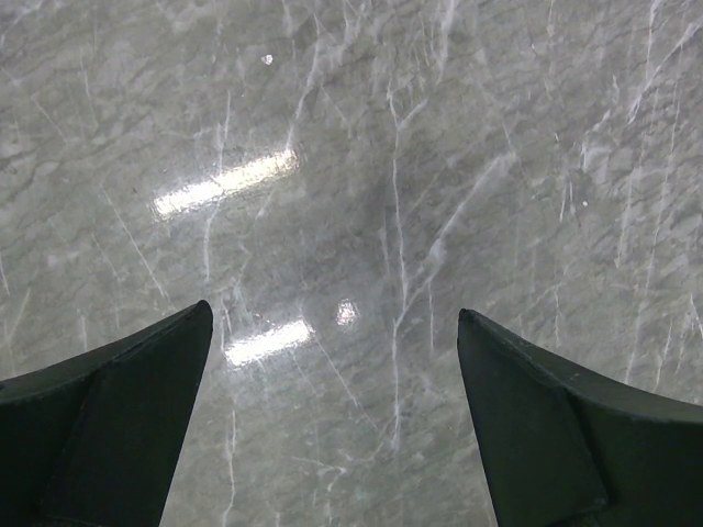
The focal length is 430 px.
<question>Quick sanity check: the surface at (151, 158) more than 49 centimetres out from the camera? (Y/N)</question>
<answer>N.</answer>
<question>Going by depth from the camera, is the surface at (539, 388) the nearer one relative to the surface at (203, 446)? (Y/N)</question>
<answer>Y.</answer>
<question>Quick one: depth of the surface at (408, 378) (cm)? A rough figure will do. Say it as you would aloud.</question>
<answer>Thirty-four centimetres.</answer>
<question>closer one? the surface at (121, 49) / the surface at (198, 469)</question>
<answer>The surface at (121, 49).</answer>
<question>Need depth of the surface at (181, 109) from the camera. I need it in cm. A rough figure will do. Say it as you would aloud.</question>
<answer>Twenty-nine centimetres.</answer>
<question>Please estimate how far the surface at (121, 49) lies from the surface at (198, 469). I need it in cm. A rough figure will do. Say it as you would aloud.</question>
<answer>Thirty-one centimetres.</answer>
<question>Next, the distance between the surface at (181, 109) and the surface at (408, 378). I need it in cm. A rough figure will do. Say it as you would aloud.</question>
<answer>Twenty-six centimetres.</answer>
